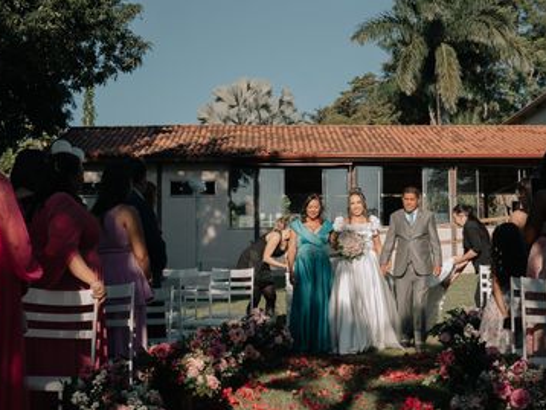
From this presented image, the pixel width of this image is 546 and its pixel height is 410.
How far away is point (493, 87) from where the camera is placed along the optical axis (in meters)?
37.8

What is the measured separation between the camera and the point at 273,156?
2459 centimetres

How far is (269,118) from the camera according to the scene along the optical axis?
5123cm

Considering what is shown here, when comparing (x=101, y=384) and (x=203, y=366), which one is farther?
(x=203, y=366)

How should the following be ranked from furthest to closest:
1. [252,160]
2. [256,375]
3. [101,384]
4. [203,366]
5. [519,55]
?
[519,55] → [252,160] → [256,375] → [203,366] → [101,384]

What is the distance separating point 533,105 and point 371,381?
32231 mm

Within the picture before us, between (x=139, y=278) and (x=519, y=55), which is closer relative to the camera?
(x=139, y=278)

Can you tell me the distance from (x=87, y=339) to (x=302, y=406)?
2.17m

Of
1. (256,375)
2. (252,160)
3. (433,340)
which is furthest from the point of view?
(252,160)

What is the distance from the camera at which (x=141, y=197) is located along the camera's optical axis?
289 inches

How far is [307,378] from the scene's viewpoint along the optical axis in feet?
26.3

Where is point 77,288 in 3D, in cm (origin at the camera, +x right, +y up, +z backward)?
(-129, -55, -533)

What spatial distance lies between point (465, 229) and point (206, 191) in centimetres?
1507

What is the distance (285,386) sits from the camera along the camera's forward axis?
7.63 m

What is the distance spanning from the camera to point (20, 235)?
173 inches

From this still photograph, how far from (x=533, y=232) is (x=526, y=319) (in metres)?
0.78

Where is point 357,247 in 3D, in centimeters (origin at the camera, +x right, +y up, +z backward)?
(106, -53, -1002)

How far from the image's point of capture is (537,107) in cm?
3788

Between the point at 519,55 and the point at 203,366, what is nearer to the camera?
the point at 203,366

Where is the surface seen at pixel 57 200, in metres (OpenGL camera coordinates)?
(-1.36, 0.03, -5.09)

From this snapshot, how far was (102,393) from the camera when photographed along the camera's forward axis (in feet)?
15.7

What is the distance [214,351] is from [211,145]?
19.7 metres

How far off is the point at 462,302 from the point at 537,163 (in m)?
11.2
